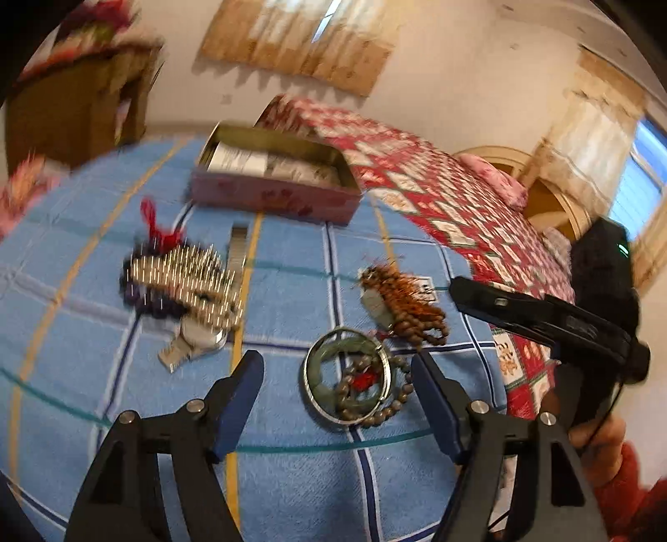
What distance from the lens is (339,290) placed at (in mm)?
235

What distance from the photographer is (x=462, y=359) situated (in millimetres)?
224

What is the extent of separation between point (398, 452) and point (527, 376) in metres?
0.293

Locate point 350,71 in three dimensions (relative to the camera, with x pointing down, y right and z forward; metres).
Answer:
(-1.793, 0.120, 1.571)

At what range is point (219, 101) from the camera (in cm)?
147.2

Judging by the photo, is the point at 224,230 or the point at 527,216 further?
the point at 527,216

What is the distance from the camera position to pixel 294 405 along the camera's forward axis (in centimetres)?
15.0

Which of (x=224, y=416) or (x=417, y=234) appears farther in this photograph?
(x=417, y=234)

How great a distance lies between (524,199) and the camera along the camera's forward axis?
154.7 cm

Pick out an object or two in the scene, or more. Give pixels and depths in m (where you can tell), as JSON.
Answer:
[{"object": "open pink tin", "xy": [275, 195], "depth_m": 0.252}, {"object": "metal watch", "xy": [196, 338], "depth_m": 0.145}, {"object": "bead bracelet", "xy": [348, 375]}]

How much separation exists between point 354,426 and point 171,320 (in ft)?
0.473

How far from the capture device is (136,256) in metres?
0.153

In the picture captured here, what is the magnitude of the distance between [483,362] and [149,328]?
298 millimetres

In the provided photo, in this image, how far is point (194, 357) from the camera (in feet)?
0.459

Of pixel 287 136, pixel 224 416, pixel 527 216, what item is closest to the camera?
pixel 224 416

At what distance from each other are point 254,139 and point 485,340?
0.413 m

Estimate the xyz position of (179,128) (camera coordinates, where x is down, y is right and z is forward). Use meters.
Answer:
(-1.296, -1.275, 1.494)

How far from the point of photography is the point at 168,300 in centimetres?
14.4
